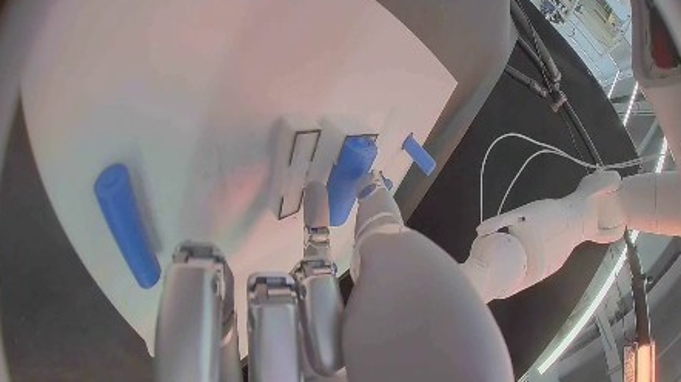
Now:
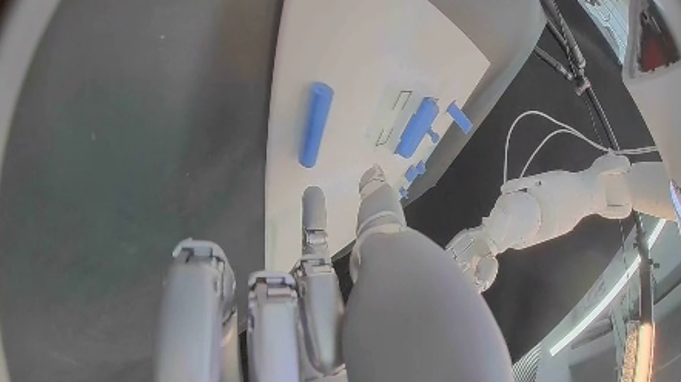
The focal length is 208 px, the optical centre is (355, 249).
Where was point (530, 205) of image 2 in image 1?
[514, 249]
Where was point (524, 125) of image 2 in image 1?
[501, 150]
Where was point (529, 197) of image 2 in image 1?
[511, 239]
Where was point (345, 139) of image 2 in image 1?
[224, 223]
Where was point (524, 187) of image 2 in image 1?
[505, 225]
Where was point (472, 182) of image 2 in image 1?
[445, 218]
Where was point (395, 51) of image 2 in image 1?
[270, 68]
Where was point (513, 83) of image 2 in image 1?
[485, 107]
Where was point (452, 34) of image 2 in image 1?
[392, 33]
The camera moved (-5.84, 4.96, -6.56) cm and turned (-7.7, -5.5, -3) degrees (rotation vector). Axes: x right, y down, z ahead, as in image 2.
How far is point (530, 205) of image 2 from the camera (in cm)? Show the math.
Match in image 1: (514, 249)
Lens distortion: too large to triangulate
Depth by eye ≈ 31.0 cm
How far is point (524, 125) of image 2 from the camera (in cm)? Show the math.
Match in image 1: (501, 150)
Lens distortion: too large to triangulate
Depth by eye ≈ 52.4 cm
